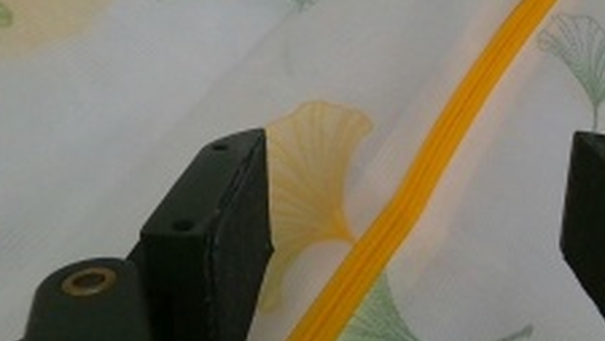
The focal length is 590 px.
Estimate the distance that separates the zipper near [463, 127] and point [248, 149]. A rough figure will do. 4 in
Which is farther out, point [248, 149] or point [442, 146]? point [442, 146]
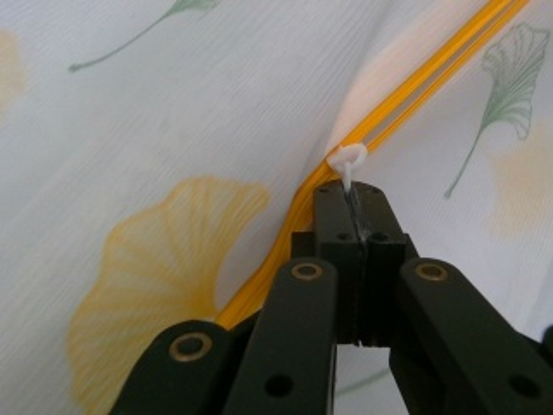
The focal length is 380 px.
Estimate the distance that separates point [355, 261] and the zipper near [424, 73]. A rough figure will do. 3 in
Which is farther out, point [450, 275] or point [382, 68]? point [382, 68]
